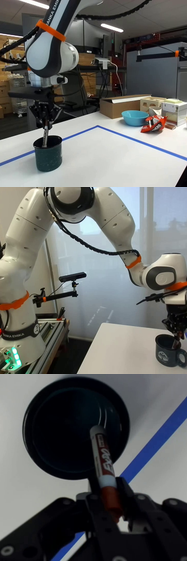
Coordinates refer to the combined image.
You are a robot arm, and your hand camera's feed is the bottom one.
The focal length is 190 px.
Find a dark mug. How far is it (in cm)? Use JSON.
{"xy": [66, 430], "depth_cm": 25.9}
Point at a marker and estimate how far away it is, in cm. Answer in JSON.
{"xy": [102, 455], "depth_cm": 18.5}
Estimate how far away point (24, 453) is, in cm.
28.8
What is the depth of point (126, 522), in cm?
36.1
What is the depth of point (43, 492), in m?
0.325
